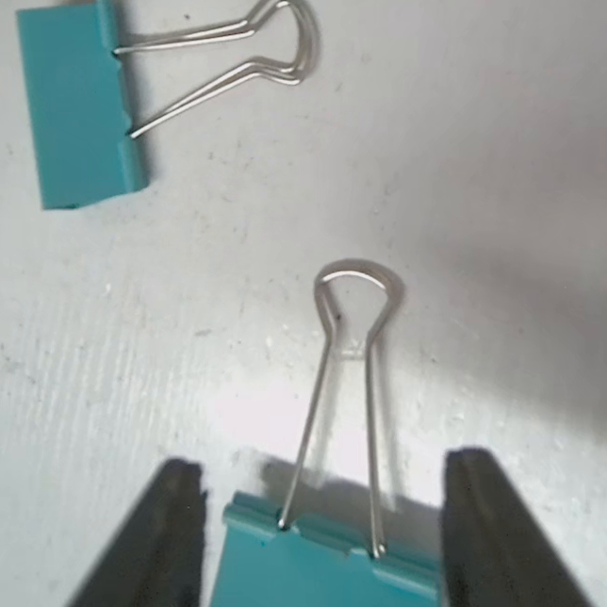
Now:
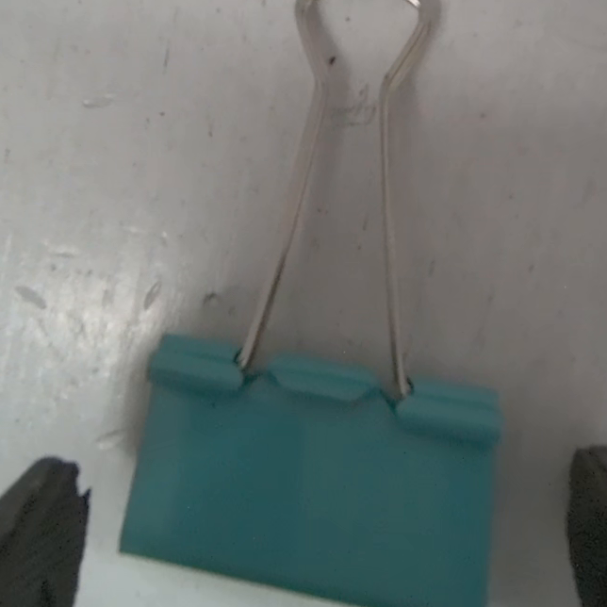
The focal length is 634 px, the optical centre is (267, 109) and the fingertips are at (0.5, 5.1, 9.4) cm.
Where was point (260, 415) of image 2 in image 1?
[292, 554]
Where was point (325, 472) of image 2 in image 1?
[326, 602]
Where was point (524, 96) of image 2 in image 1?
[459, 349]
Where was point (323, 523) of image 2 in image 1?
out of view
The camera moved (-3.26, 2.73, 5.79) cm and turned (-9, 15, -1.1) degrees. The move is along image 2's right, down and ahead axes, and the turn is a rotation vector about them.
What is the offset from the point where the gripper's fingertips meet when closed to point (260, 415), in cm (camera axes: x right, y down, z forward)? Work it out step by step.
In image 1: (292, 554)
Lens distortion: small
Without the rotation = (292, 554) rotated by (9, -15, 1.1) degrees = (121, 426)
Parallax in x = 121 - 260 = -139 px
Pixels from centre = 121 - 267 = -146 px
Depth = (focal length · move right - pixels from centre · move ahead) / parallax = (634 · (-3.26) - (-146) · 5.79) / (-139) = (-2066.84 - (-845.34)) / (-139) = -1221.5 / (-139) = 8.8 cm
Right of the camera ≈ -0.1 cm
Down from the camera ≈ 3.9 cm
From the fingertips = (right, down, depth) - fingertips = (-0.1, 3.9, 8.8) - (0.5, 5.1, 9.4) = (-0.6, -1.2, -0.6) cm
Is that point where the fingertips would close? maybe
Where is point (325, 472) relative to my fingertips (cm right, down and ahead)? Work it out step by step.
In image 1: (326, 602)
Lens distortion: small
Without the rotation = (326, 602) rotated by (9, -15, 1.1) degrees = (153, 462)
Parallax in x = 153 - 325 = -172 px
Pixels from centre = 153 - 267 = -114 px
Depth = (focal length · move right - pixels from centre · move ahead) / parallax = (634 · (-3.26) - (-114) · 5.79) / (-172) = (-2066.84 - (-660.06)) / (-172) = -1406.78 / (-172) = 8.2 cm
Right of the camera ≈ 0.7 cm
Down from the camera ≈ 4.4 cm
From the fingertips = (right, down, depth) - fingertips = (0.7, 4.4, 8.2) - (0.5, 5.1, 9.4) = (0.2, -0.7, -1.2) cm
Is that point where the fingertips would close? maybe
